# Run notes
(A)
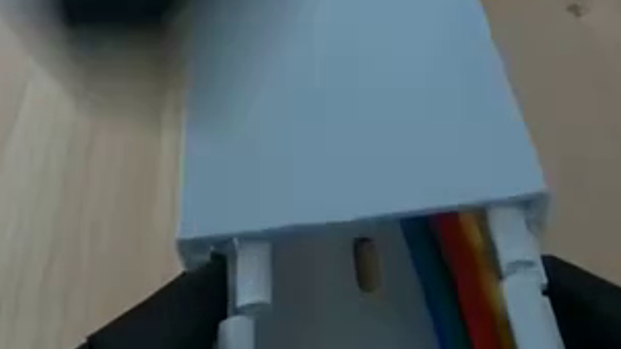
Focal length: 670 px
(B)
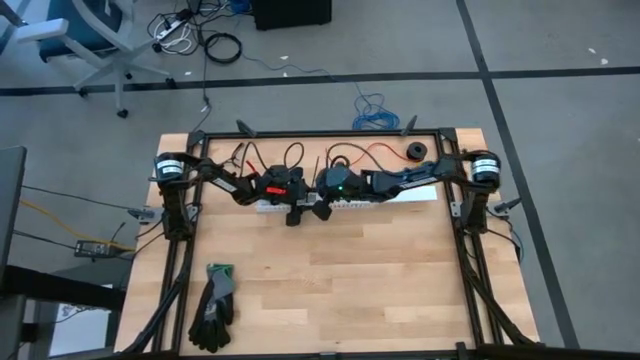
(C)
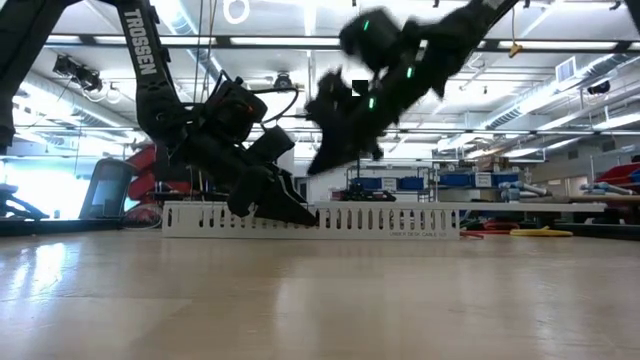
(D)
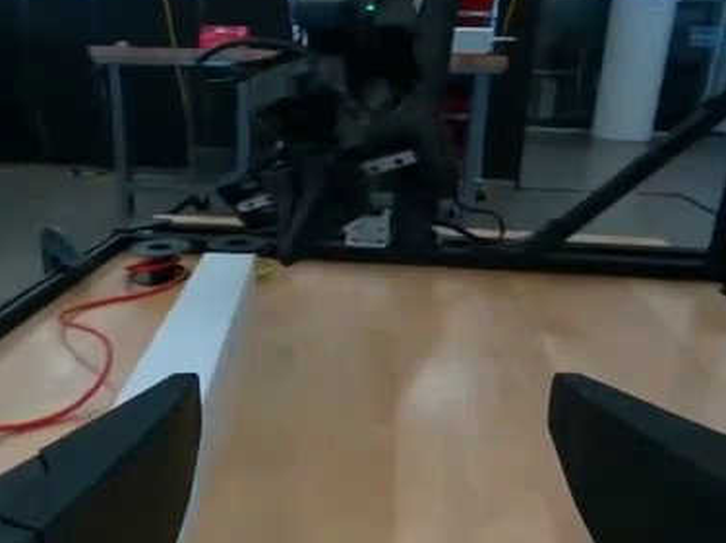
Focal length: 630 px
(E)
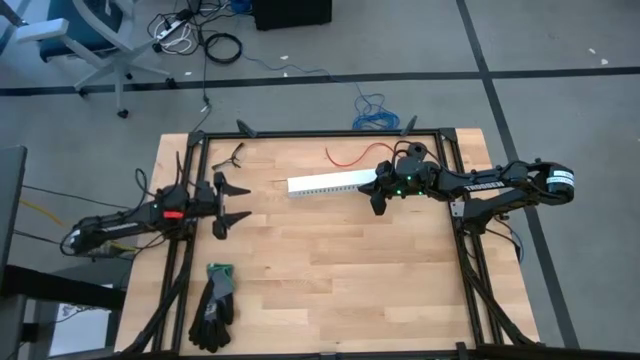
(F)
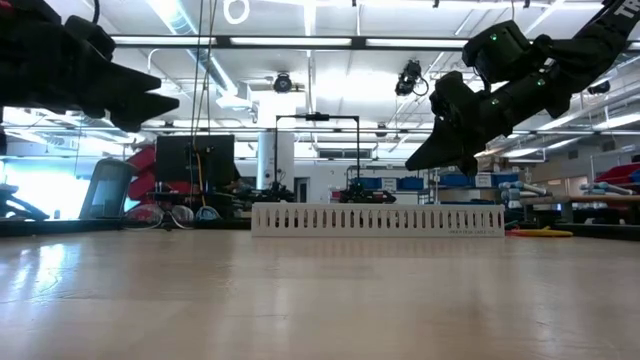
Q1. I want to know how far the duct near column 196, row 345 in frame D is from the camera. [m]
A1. 0.421

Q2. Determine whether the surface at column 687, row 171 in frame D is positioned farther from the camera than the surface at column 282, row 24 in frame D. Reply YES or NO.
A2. YES

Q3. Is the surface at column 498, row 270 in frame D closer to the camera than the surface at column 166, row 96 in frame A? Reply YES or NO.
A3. NO

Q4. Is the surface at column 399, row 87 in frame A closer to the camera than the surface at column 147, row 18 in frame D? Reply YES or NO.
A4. YES

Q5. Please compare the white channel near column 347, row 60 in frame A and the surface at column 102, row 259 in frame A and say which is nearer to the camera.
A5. white channel near column 347, row 60 in frame A

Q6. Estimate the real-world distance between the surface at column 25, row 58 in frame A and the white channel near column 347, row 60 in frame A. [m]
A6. 0.130

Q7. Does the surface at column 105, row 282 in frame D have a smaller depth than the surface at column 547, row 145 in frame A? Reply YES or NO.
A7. NO

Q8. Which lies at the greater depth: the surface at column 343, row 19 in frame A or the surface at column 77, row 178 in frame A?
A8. surface at column 77, row 178 in frame A

